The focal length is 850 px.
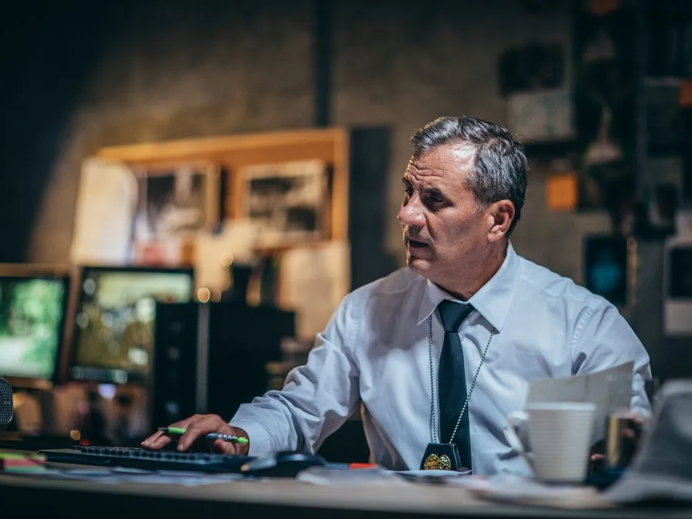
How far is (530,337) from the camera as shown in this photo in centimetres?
182

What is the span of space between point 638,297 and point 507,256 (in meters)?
1.13

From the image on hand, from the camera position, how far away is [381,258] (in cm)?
334

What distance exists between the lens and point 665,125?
2.87 metres

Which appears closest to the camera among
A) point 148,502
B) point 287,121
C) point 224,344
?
point 148,502

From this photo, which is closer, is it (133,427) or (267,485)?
(267,485)

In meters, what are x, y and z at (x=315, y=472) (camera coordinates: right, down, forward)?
(-0.04, 0.29, 1.17)

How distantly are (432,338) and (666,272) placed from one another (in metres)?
1.29

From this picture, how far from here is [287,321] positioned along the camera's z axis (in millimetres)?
3016

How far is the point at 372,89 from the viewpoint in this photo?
3.42 meters

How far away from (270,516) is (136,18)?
353 cm

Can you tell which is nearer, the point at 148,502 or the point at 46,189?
the point at 148,502

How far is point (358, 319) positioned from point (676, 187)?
1.43 m

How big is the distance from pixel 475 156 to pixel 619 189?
1.28 meters

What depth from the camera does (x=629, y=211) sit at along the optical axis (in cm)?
290

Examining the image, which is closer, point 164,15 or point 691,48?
point 691,48

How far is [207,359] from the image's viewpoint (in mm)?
2731

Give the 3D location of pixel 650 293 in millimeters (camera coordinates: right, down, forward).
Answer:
(1020, 113, 2855)

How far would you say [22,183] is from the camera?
428cm

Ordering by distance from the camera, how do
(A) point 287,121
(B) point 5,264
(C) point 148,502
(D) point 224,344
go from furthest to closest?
(B) point 5,264 > (A) point 287,121 > (D) point 224,344 > (C) point 148,502

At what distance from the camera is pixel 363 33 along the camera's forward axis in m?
3.46

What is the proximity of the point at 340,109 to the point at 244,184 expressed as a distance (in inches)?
20.7

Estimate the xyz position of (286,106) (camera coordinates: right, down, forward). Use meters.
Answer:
(-0.25, -0.64, 3.60)
